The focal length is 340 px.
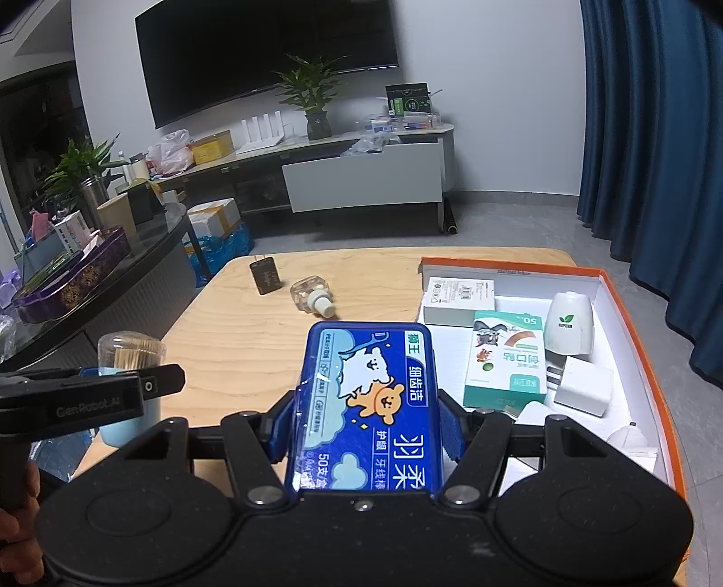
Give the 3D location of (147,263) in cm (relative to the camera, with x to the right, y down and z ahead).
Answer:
(-43.2, -10.9, 56.1)

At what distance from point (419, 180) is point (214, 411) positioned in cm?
114.1

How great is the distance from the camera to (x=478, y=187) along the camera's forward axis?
5.407ft

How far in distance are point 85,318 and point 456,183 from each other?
67.88 inches

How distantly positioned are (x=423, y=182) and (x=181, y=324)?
1046 mm

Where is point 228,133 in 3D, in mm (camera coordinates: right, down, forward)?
(-780, -1057, 1602)

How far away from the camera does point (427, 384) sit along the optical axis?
123 millimetres

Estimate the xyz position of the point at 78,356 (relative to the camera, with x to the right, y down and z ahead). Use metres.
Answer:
(-0.562, 0.074, 0.480)

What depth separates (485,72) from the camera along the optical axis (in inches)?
48.46

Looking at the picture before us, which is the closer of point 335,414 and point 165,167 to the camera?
point 335,414

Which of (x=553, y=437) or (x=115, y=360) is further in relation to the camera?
(x=115, y=360)

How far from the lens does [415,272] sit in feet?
1.504

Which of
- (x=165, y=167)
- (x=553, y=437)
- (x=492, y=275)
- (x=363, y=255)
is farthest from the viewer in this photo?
(x=165, y=167)

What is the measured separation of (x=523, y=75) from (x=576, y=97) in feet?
0.984

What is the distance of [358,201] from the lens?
130.4 cm

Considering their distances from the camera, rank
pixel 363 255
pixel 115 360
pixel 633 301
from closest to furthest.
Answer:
pixel 115 360 → pixel 363 255 → pixel 633 301

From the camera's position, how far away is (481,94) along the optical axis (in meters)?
1.312

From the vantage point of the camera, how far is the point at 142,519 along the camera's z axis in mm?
42

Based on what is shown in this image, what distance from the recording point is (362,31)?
113.1cm

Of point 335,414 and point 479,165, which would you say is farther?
point 479,165

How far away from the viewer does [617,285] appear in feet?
3.316

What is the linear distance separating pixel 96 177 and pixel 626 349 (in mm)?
1133

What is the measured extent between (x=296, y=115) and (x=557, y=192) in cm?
146.1
